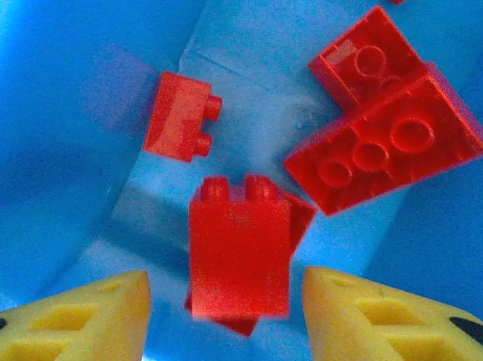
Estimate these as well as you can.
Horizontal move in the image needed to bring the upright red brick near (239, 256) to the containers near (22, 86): left.
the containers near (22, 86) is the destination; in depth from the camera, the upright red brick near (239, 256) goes closer
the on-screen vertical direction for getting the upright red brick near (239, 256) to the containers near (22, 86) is up
